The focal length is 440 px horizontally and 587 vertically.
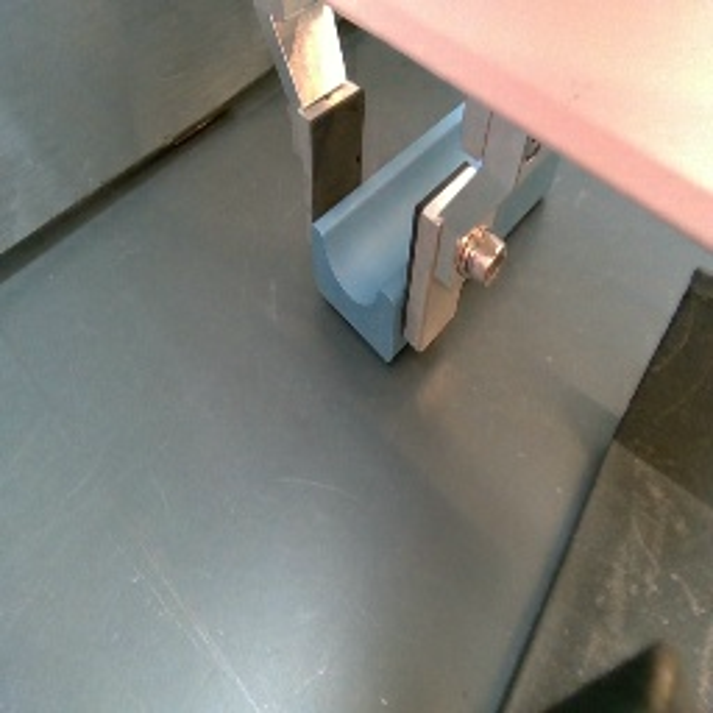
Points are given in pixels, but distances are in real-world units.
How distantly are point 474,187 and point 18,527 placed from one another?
0.145 meters

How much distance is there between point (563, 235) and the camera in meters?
0.174

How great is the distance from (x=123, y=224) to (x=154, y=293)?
0.135 ft

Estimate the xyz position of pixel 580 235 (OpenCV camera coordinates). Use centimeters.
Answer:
(9.3, -3.8, 17.4)

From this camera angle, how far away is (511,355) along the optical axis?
0.147 metres

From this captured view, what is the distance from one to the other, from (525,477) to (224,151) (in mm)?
175

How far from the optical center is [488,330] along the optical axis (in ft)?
0.502

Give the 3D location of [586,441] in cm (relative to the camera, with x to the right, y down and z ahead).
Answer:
(7.2, 1.8, 13.1)

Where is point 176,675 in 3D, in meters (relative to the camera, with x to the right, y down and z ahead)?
(-0.042, 0.058, 0.106)

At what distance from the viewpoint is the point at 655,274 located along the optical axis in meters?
0.162

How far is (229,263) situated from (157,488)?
74 millimetres

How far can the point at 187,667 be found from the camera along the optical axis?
0.349 feet

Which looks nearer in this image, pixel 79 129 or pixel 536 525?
pixel 536 525

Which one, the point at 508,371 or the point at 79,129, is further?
the point at 79,129

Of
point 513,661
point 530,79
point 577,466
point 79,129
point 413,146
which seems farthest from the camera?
point 79,129

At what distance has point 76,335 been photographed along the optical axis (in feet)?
0.525

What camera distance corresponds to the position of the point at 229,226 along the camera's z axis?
186mm

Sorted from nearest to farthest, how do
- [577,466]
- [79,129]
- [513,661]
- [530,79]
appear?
[530,79]
[513,661]
[577,466]
[79,129]

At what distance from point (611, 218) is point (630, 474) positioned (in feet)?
0.315

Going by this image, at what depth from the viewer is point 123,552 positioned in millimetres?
121

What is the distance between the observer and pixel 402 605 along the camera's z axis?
0.111 metres

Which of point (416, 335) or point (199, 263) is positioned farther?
point (199, 263)

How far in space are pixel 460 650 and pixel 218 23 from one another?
0.234 metres
